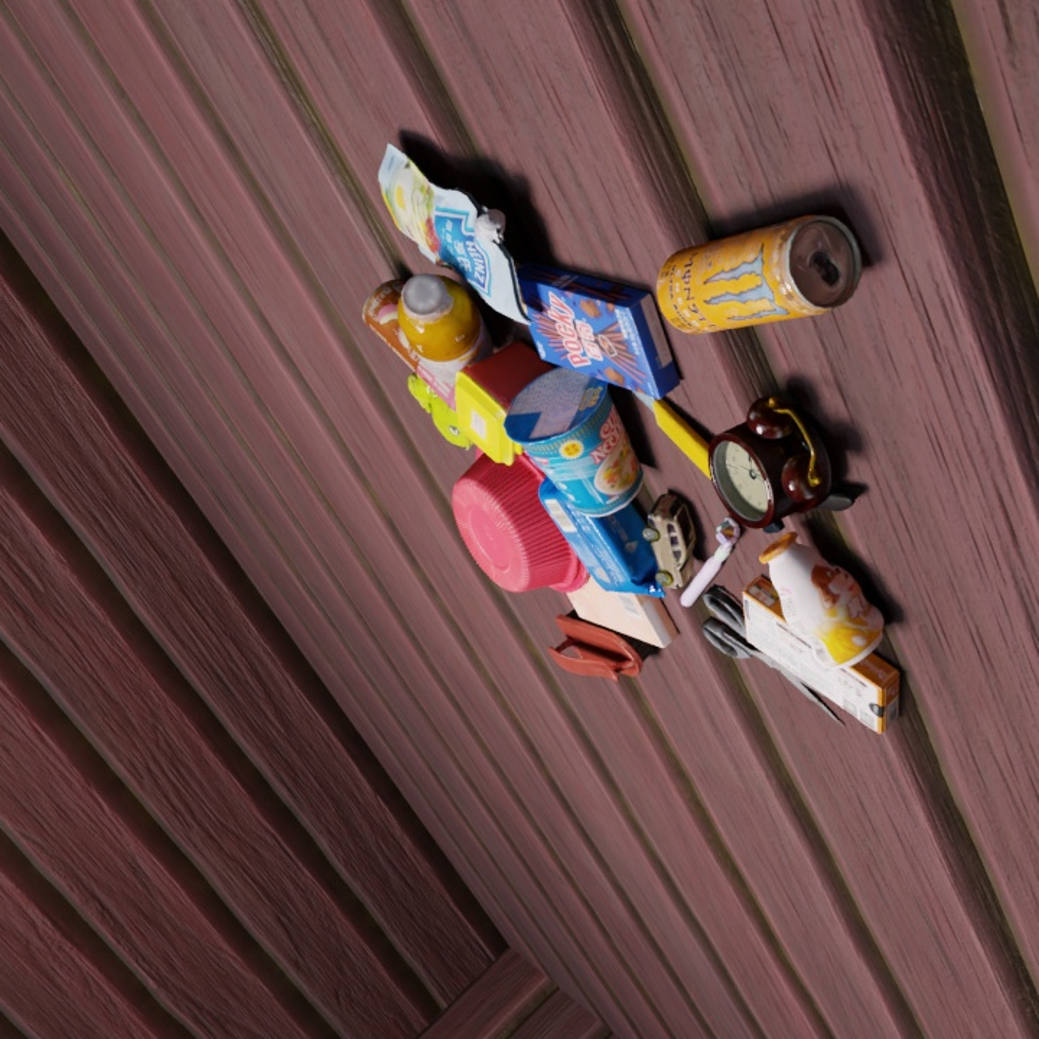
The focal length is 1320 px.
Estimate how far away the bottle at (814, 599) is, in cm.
102.4
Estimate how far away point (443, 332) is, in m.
1.13
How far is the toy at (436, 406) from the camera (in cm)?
141.3
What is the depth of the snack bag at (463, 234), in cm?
109.7
